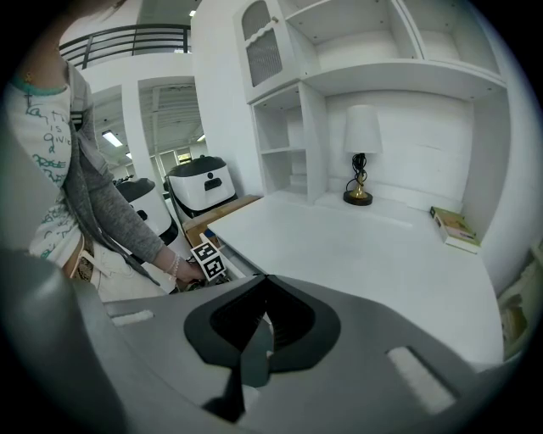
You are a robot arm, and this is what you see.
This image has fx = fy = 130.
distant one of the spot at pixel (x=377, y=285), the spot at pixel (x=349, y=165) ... the spot at pixel (x=349, y=165)
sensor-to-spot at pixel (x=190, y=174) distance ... 888 mm
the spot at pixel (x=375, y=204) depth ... 451 mm
